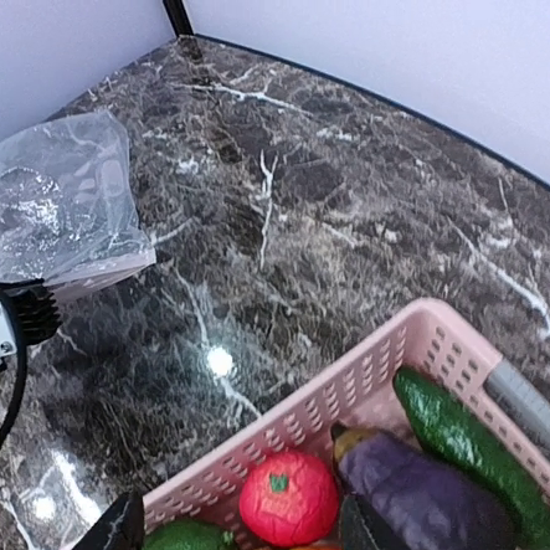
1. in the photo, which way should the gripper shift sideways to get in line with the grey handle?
right
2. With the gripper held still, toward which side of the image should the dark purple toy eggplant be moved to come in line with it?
left
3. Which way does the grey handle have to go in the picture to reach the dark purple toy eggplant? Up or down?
down
